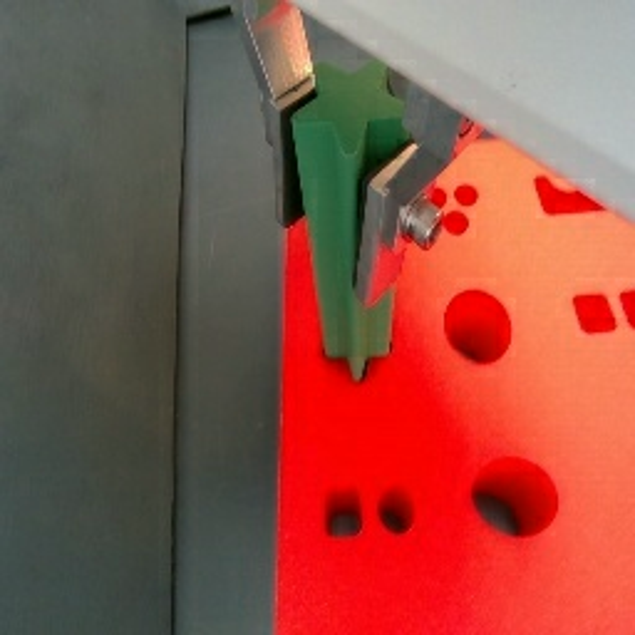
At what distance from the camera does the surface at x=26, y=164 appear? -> 9.7 in
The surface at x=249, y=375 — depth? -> 10.6 in
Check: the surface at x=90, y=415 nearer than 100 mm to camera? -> no
